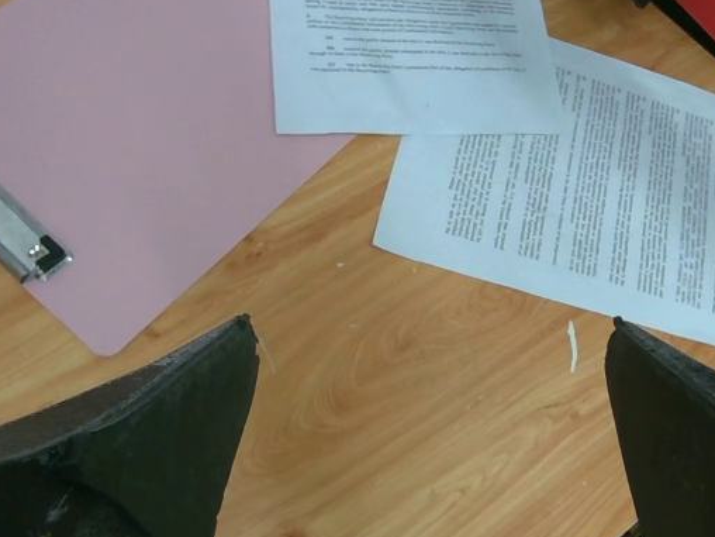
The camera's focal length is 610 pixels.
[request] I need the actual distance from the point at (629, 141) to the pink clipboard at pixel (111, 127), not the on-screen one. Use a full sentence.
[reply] From the point at (629, 141) to the pink clipboard at pixel (111, 127) it is 361 millimetres.
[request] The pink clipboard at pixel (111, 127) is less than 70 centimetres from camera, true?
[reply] yes
